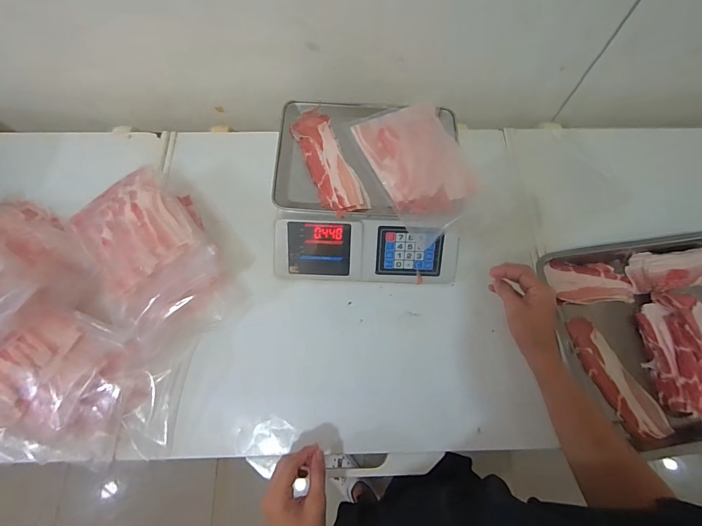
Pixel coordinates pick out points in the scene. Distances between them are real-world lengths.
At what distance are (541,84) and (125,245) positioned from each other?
34.18 inches

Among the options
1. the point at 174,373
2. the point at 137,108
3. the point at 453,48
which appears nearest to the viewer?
the point at 174,373

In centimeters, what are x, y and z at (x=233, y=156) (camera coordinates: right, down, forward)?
(-25.8, -23.3, 78.4)

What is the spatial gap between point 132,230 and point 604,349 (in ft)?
2.676

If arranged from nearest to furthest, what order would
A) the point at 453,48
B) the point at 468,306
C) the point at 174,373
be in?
1. the point at 174,373
2. the point at 468,306
3. the point at 453,48

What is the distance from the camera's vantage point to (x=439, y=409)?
0.605m

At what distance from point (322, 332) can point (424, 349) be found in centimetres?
18.4

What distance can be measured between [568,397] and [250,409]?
1.572ft

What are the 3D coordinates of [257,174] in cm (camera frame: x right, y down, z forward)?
(-20.3, -19.2, 77.4)

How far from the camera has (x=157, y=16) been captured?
2.236 ft

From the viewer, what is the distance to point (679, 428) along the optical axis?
1.845 ft

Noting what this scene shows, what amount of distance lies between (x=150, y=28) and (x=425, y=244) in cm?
67.0

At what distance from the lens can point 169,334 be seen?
58.7 centimetres

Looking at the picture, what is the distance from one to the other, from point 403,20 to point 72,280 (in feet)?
2.504

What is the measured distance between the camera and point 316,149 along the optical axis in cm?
64.6

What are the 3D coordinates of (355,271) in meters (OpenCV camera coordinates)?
(0.009, 0.016, 0.657)

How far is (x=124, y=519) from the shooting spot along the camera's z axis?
1698mm

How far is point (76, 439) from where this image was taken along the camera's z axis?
525mm

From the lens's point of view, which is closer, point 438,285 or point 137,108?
point 438,285

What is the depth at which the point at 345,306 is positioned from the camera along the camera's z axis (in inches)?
25.71

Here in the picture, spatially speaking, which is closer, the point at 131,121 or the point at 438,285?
the point at 438,285

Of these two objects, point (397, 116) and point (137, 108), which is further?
point (137, 108)

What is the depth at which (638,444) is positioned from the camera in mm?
562
